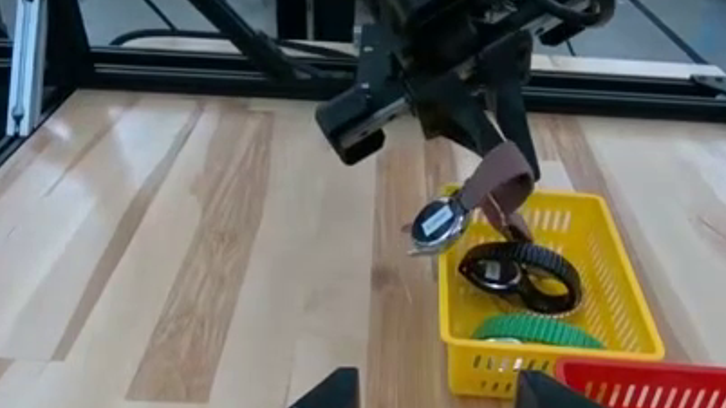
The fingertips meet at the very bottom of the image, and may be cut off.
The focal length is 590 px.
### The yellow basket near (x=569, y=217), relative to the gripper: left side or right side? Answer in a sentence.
To center on the yellow basket near (x=569, y=217), the arm must translate right.

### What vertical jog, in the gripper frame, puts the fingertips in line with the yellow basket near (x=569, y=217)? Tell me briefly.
The gripper should go 0.038 m down.

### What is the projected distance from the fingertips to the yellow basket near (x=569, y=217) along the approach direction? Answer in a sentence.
To be level with the yellow basket near (x=569, y=217), the gripper must still advance 0.300 m.

